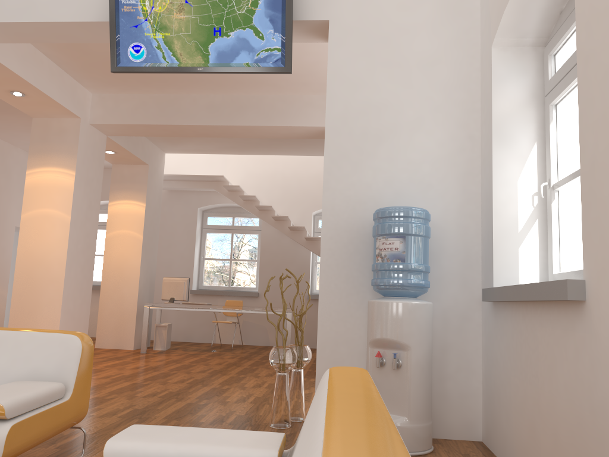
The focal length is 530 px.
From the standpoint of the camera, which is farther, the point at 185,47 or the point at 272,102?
the point at 272,102

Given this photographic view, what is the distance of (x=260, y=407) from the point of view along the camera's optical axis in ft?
14.1

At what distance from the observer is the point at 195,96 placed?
261 inches

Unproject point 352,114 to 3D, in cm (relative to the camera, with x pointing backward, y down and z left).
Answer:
(-389, -84, -35)

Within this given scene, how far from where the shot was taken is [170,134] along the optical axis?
7.02m

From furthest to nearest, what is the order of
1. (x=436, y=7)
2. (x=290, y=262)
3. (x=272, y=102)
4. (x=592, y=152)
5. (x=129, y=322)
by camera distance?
(x=290, y=262)
(x=129, y=322)
(x=272, y=102)
(x=436, y=7)
(x=592, y=152)

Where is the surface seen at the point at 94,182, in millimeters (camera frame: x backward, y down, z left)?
(-6904, -596, 2744)

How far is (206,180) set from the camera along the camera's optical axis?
9786 mm

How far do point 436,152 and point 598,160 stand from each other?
6.15 feet

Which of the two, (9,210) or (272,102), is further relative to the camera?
(9,210)

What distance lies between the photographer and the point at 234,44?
393 centimetres

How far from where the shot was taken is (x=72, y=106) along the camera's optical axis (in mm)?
6312

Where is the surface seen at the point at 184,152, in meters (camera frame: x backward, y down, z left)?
(-9.35, -1.34, 2.12)

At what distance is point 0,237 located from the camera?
9.07 m

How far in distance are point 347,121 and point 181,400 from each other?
8.76 feet

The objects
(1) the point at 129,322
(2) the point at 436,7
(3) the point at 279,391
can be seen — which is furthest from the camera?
(1) the point at 129,322

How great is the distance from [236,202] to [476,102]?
648 centimetres

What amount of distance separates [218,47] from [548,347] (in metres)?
3.00

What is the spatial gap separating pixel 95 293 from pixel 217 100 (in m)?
5.71

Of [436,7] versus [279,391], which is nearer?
[279,391]

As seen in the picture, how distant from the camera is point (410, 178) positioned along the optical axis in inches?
149

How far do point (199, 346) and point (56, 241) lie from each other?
3.77 m

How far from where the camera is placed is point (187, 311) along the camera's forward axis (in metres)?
10.3
